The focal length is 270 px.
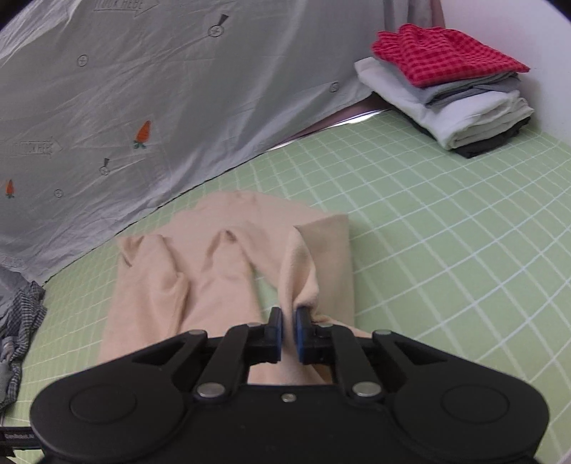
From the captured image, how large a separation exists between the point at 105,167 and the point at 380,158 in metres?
0.601

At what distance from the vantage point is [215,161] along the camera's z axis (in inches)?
22.33

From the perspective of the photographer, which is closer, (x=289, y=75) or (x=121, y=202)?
(x=289, y=75)

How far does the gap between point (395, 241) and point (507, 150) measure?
307mm

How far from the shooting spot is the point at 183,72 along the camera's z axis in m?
0.414

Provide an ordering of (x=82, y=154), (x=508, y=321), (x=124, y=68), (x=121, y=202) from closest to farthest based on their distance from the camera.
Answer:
(x=508, y=321) < (x=124, y=68) < (x=82, y=154) < (x=121, y=202)

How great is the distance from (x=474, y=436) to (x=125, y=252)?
51.0 cm

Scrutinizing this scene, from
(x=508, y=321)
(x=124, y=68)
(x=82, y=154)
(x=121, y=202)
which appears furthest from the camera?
(x=121, y=202)

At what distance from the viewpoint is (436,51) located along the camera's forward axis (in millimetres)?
294

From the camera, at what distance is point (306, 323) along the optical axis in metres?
0.108

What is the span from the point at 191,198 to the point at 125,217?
0.692ft

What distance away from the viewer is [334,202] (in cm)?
36.0

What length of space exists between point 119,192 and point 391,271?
0.626 m

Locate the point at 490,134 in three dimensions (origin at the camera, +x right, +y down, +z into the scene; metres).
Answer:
(0.341, -0.195, 0.330)

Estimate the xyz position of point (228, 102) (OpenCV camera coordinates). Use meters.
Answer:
(-0.135, -0.309, 0.494)

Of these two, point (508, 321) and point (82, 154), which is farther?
point (82, 154)

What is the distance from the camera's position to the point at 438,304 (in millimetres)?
209

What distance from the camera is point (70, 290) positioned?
1.524 ft

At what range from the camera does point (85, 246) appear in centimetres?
58.0

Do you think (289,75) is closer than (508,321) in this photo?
No

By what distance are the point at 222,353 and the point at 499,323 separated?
226 millimetres

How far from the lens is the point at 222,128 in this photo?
531 mm

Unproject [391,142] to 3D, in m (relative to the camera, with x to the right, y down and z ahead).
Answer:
(0.184, -0.195, 0.440)
